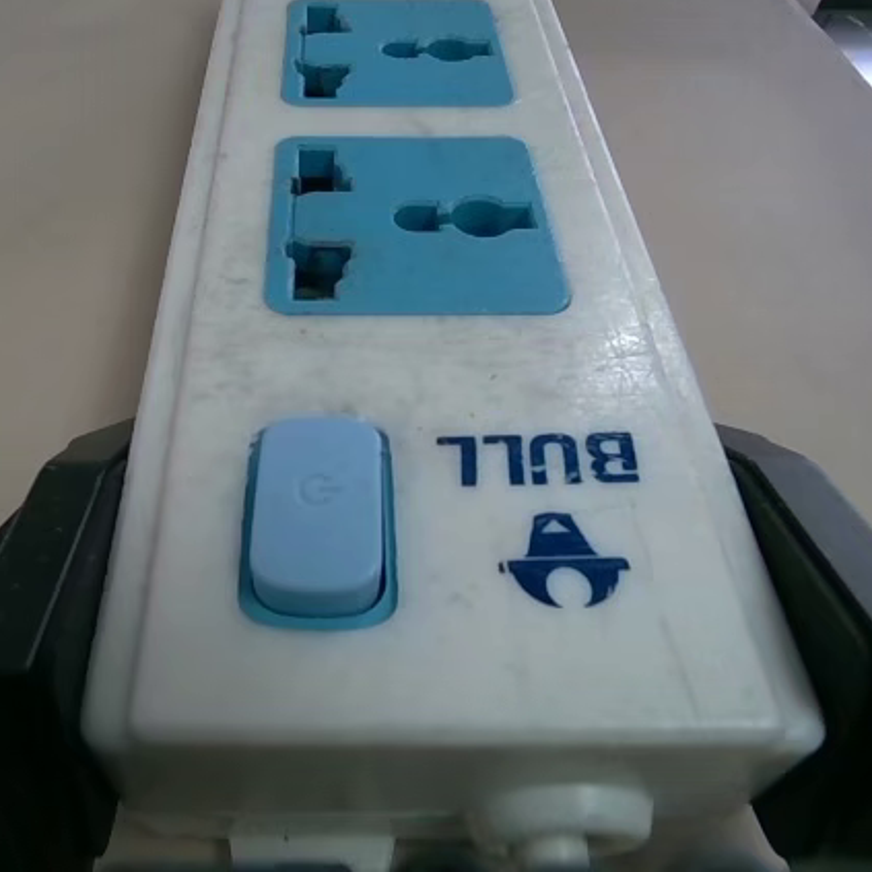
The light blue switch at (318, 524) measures 0.011 m across.
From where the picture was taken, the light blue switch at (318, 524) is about 0.066 m away.
